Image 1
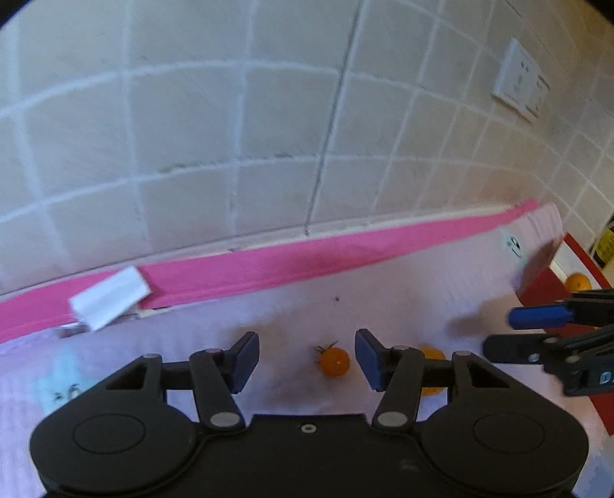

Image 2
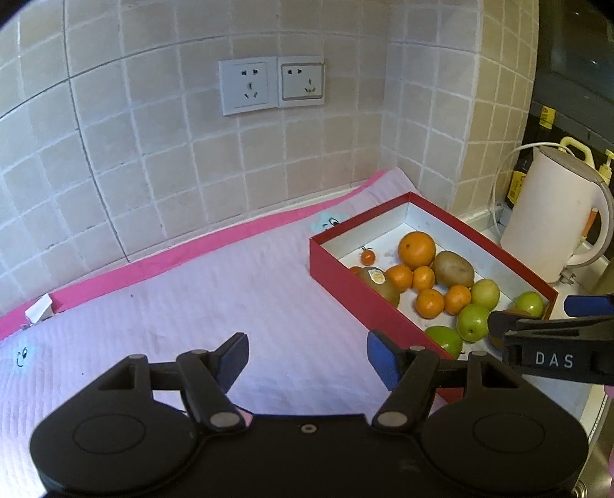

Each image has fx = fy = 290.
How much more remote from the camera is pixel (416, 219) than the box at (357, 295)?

14.4cm

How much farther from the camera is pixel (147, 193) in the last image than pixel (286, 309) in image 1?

14.2cm

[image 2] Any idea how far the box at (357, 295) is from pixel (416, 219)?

23.1cm

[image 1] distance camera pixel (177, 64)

12.0cm

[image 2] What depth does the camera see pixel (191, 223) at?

43.9cm

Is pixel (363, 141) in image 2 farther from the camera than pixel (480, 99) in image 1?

yes

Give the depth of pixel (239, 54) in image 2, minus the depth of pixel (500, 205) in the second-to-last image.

-14.4cm

